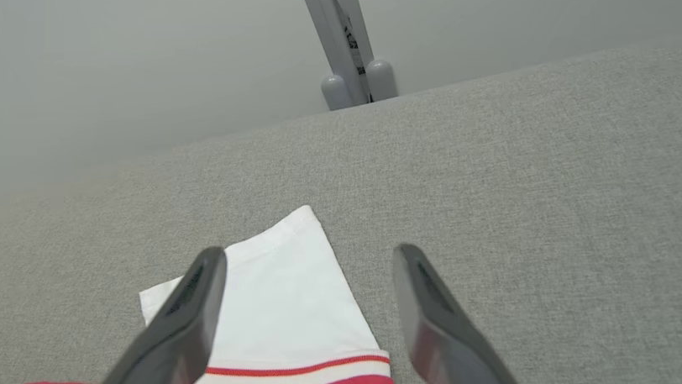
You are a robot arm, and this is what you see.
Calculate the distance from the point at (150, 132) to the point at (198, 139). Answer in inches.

Roughly 3.5 inches

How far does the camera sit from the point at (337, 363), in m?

Roughly 0.203 meters

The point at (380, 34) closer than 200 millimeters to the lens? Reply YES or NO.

NO

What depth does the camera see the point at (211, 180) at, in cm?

Roughly 35.4 centimeters

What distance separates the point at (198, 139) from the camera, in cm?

Roughly 73.9 centimeters

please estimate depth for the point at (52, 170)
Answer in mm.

Roughly 821 millimeters

